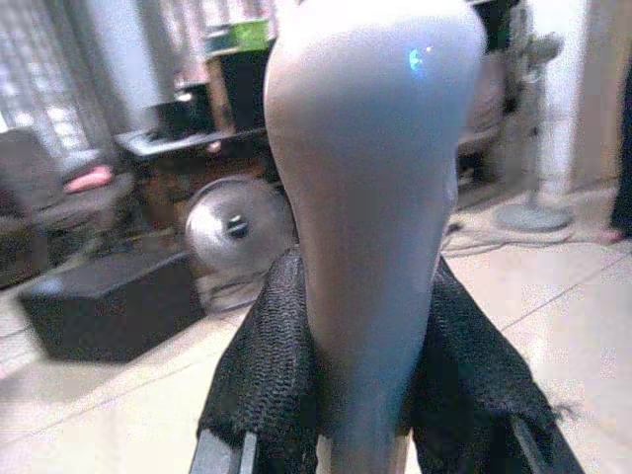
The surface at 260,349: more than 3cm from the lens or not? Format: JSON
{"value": true}
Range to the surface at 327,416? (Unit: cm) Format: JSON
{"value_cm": 6.7}
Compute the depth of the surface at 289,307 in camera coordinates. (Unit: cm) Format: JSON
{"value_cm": 6.6}
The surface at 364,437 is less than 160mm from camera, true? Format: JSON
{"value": true}
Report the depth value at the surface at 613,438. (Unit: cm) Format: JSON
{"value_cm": 90.7}
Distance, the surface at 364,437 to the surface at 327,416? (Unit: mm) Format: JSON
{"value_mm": 10}
